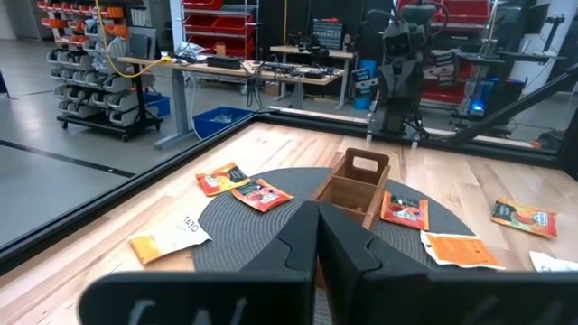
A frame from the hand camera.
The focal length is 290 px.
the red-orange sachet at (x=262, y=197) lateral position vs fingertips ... Left by 5.5 cm.
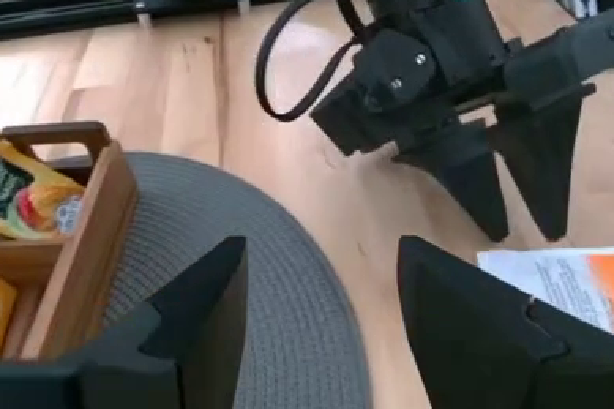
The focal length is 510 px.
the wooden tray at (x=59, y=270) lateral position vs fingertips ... Left by 12.0 cm.
